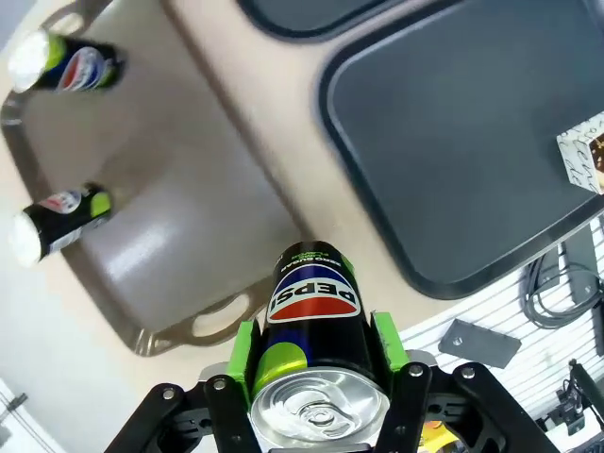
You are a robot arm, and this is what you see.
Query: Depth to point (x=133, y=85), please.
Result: approx. 296 millimeters
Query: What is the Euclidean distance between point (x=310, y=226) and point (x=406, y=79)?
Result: approx. 160 millimeters
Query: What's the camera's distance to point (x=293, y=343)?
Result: approx. 113 millimeters
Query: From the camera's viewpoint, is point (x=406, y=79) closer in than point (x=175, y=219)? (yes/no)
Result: yes
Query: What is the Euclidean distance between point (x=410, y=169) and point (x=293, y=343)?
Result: approx. 225 millimeters
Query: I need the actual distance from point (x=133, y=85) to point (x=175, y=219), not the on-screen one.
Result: approx. 146 millimeters
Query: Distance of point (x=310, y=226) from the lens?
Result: approx. 322 millimeters
